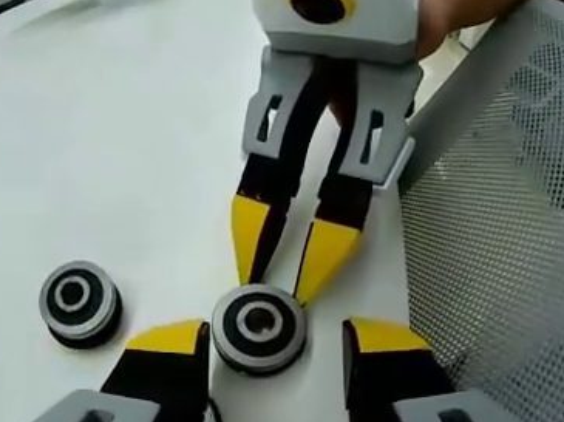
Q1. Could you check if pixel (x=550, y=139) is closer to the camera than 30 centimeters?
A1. yes

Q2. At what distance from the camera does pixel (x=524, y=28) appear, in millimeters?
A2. Close to 167 millimeters.

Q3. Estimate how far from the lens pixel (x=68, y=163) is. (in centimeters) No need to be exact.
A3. It's about 21 centimeters away.

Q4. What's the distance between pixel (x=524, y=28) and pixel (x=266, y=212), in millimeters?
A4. About 232 millimeters, straight-line.

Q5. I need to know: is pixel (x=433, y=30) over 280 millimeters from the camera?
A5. no

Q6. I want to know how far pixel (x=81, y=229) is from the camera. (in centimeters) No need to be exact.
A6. Roughly 18 centimeters.

